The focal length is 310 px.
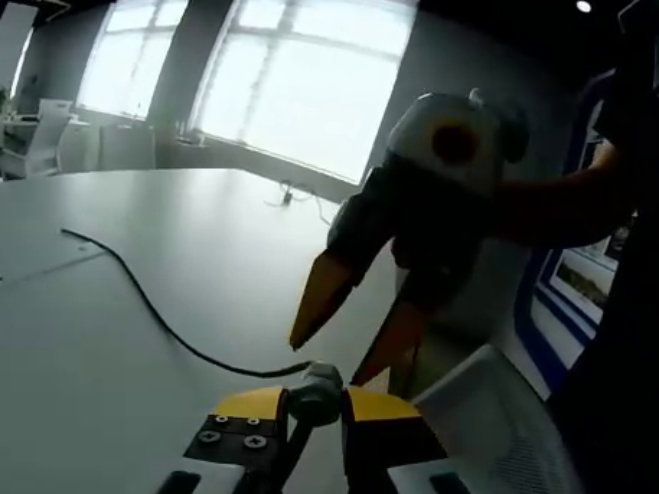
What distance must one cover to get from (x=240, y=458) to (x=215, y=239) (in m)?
0.748

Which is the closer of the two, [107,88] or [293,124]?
[293,124]

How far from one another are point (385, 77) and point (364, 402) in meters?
2.608

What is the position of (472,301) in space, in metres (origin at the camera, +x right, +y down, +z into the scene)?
(1.193, 0.449, 2.322)

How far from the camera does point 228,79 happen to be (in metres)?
2.586

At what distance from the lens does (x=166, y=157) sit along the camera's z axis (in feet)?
7.372

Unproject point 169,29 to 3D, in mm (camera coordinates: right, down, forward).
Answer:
(-1909, -2695, 2649)

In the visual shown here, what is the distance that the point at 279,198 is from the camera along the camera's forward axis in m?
1.547

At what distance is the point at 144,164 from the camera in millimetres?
1714

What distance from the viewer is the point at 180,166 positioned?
7.888 ft

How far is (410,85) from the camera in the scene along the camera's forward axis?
82.27 inches

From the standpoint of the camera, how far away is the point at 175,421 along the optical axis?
0.252m

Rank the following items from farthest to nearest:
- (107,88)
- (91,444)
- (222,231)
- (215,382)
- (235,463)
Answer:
(107,88) > (222,231) > (215,382) > (91,444) > (235,463)

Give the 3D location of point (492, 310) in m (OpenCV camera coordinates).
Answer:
(1.374, 0.523, 2.269)

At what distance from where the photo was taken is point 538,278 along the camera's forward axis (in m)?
1.766

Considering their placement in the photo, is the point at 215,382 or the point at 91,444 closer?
the point at 91,444

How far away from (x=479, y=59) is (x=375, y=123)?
3.459 ft

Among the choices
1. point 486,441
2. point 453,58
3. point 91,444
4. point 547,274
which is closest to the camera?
point 91,444

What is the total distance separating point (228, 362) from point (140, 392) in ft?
0.433

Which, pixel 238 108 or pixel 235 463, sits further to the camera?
pixel 238 108

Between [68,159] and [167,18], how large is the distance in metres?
2.128

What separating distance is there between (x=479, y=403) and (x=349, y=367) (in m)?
0.217

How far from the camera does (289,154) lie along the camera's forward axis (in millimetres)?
2572
